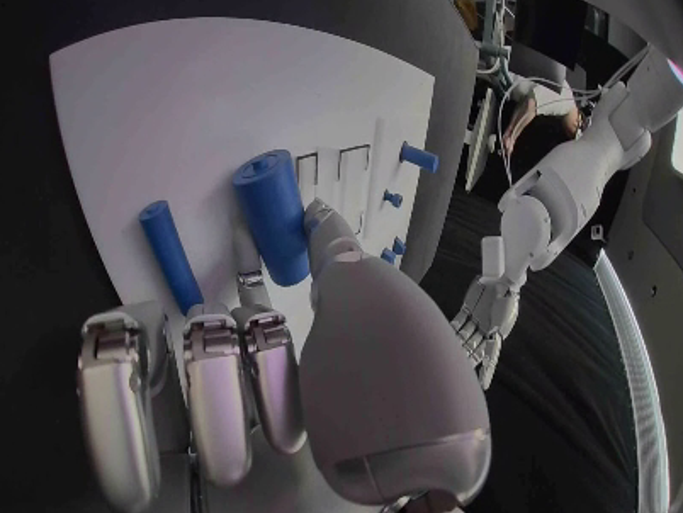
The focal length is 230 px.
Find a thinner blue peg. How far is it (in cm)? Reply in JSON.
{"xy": [172, 257], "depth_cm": 9.7}
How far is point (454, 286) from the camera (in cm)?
122.8
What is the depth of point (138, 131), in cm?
7.4
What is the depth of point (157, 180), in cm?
8.9
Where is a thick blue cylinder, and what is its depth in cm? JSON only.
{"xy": [272, 213], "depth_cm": 11.7}
